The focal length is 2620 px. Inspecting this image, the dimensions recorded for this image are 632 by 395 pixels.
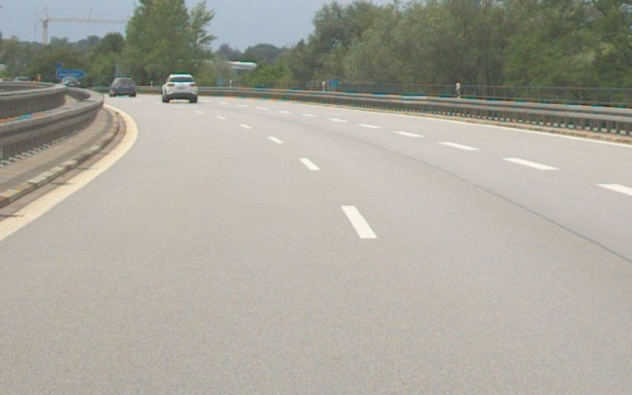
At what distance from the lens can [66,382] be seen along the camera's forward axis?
1302 cm

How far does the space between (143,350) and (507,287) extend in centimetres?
474

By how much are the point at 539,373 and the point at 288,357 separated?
1391 millimetres

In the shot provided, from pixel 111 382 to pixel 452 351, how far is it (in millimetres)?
2363

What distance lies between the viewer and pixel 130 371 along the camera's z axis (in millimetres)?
13368

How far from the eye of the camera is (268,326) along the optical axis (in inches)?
613

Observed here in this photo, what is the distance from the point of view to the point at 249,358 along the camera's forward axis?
45.7ft

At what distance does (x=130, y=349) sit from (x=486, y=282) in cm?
529

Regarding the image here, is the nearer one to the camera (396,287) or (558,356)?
(558,356)

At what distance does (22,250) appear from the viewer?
22.4 metres

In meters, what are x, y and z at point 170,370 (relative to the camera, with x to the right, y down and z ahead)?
(-0.74, 0.87, 13.38)

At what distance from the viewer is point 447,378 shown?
1310 cm

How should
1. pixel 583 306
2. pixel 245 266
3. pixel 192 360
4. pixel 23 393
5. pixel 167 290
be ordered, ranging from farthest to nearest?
pixel 245 266 > pixel 167 290 > pixel 583 306 > pixel 192 360 > pixel 23 393

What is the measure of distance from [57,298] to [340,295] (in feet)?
6.22

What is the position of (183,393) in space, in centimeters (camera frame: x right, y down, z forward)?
(-63, 92, 1259)

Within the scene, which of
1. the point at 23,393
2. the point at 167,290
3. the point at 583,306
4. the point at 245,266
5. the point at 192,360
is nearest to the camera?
the point at 23,393

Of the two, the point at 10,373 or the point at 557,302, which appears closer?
the point at 10,373

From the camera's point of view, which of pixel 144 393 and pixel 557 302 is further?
pixel 557 302

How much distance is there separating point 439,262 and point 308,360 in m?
7.29

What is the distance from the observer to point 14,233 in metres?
24.5

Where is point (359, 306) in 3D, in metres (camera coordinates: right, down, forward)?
(0.28, 0.70, 17.00)

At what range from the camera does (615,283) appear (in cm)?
1903

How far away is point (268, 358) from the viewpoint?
13937mm
